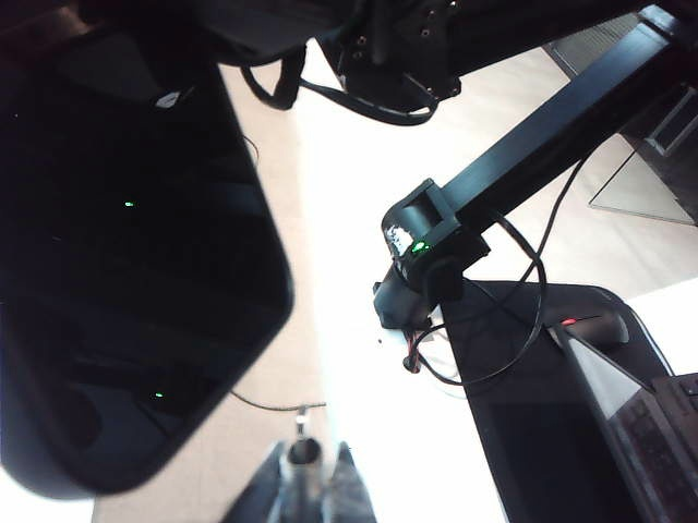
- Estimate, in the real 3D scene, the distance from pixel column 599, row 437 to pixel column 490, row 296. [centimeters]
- 18.0 centimeters or so.
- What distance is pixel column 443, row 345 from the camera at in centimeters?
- The depth is 50.5 centimeters.
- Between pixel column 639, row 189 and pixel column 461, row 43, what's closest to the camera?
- Pixel column 461, row 43 is the nearer one.
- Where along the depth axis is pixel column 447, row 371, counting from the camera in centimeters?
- It's roughly 48.5 centimeters from the lens.
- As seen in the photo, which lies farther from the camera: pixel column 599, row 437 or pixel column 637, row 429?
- Pixel column 599, row 437 is deeper.
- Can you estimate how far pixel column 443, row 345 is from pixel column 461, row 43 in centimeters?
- The distance is about 31.2 centimeters.
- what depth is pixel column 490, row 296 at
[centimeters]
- Maybe 57.9 centimeters.
